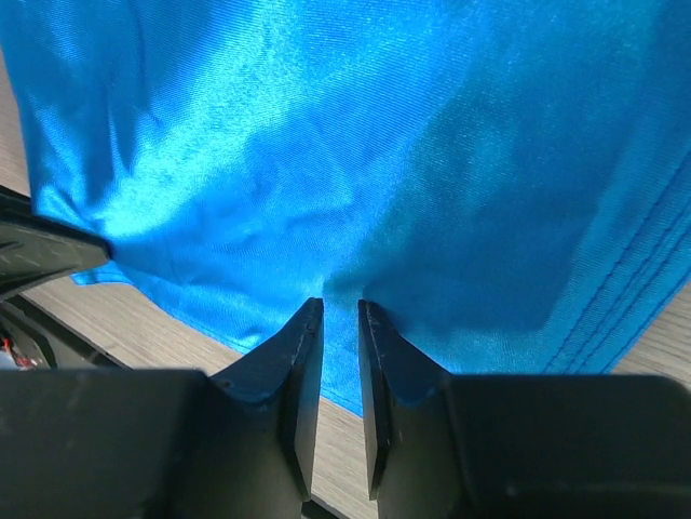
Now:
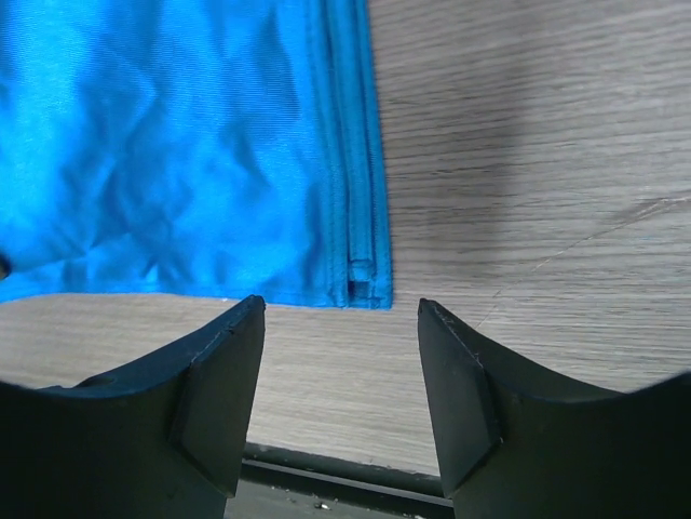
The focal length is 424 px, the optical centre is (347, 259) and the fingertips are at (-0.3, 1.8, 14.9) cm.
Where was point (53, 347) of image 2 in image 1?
[114, 315]
